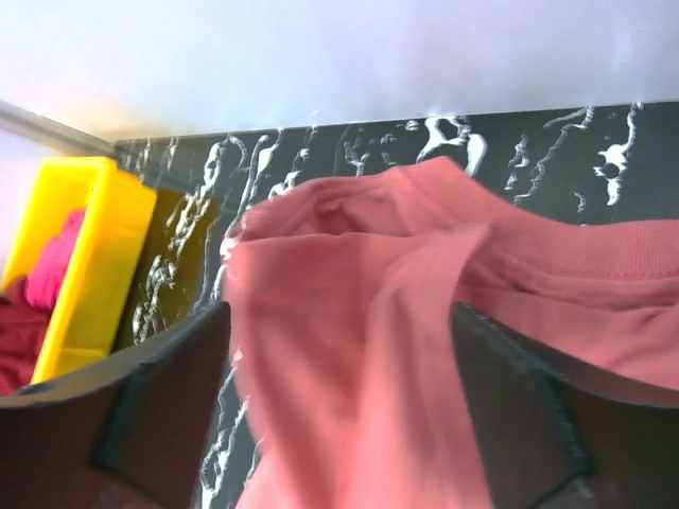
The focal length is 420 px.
[INFO] sideways offset of the pink cloth at <46, 280> from fingertips: 12.5 inches left
[INFO] the pink t-shirt at <350, 269> sideways correction: 0.2 inches right
[INFO] forward distance from the fingertips along the approach axis to the pink cloth at <46, 280>: 7.4 inches
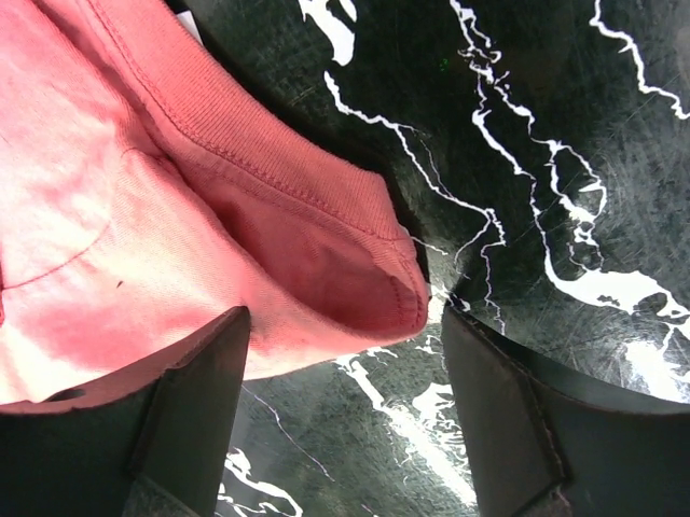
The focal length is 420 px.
[INFO] sideways offset of the pink cloth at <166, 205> from fingertips: 2.2 inches left
[INFO] forward distance from the fingertips along the approach axis to the pink cloth: 0.8 inches
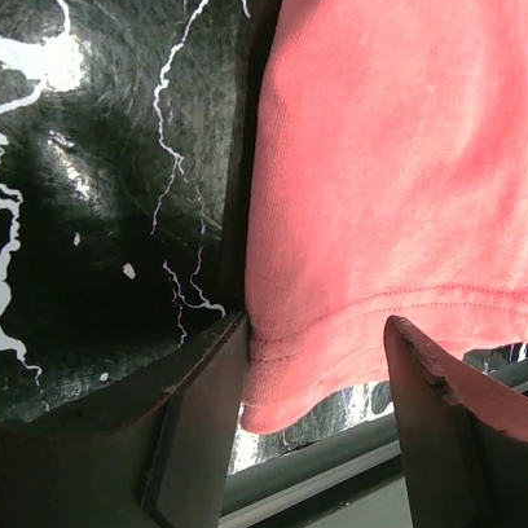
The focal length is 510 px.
[INFO] sideways offset of the pink cloth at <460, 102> from fingertips: 1.8 inches right
[INFO] forward distance from the fingertips along the approach axis to the pink cloth: 2.3 inches
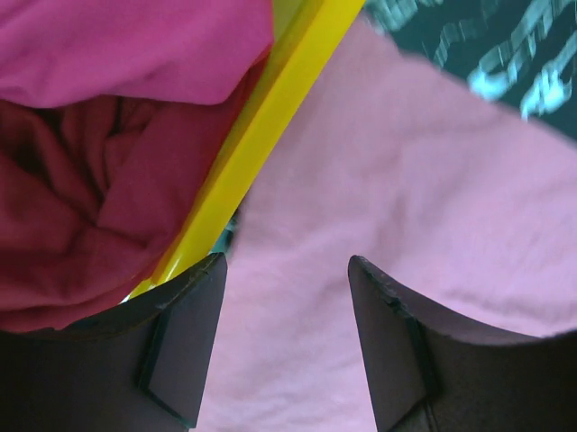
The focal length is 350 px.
[INFO] sideways offset of the pink cloth at <68, 51> from fingertips: 2.8 inches left
[INFO] forward distance from the fingertips along the approach axis to the pink cloth at <68, 51>: 1.4 inches
